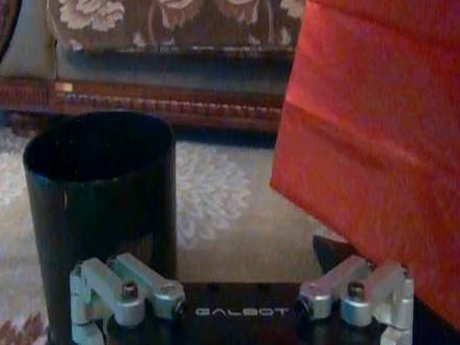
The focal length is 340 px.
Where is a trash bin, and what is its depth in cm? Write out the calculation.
Position in the image: (113, 212)
Endpoints: (38, 250), (175, 231)
Size in the image = √((175 − 38)² + (250 − 231)²) = 138 px
Actual size ≈ 19.2 cm
Depth = focal length × actual size / size in the image = 340 × 19.2 / 138 = 47.3 cm
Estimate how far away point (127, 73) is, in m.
1.04
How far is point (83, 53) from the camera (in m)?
1.03
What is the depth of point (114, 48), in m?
0.95
